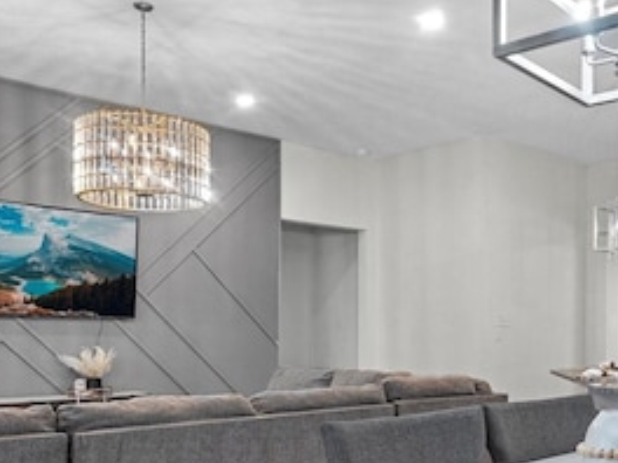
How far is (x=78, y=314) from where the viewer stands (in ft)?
19.4

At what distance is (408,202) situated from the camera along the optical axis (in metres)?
7.55

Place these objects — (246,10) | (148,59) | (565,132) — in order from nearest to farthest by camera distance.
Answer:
(246,10) < (148,59) < (565,132)

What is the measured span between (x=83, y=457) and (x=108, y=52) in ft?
10.5

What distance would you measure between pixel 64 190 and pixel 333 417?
3493 mm

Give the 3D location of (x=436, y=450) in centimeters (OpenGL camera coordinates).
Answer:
(34, -58, -191)

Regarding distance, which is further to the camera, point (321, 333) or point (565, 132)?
point (321, 333)

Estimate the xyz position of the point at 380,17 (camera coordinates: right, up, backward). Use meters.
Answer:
(0.44, 1.21, -4.53)

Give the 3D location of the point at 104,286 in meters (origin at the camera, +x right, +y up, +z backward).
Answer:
(-1.54, -0.45, -6.07)

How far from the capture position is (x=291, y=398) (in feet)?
11.1

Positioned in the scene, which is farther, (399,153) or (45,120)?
(399,153)

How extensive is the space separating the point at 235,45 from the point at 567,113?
2861mm

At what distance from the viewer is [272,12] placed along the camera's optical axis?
4555 millimetres

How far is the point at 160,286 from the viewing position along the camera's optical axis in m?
6.38

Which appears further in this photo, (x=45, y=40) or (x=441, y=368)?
(x=441, y=368)

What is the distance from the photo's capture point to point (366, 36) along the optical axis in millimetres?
4831

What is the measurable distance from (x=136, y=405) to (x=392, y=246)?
4933 mm

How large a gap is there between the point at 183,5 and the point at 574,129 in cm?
381

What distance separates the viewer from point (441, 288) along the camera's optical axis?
7.06m

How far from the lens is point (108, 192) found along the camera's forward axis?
4.77 meters

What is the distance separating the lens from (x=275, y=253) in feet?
23.1

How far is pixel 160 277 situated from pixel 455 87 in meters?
2.79

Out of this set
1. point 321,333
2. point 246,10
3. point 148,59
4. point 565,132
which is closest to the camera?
point 246,10
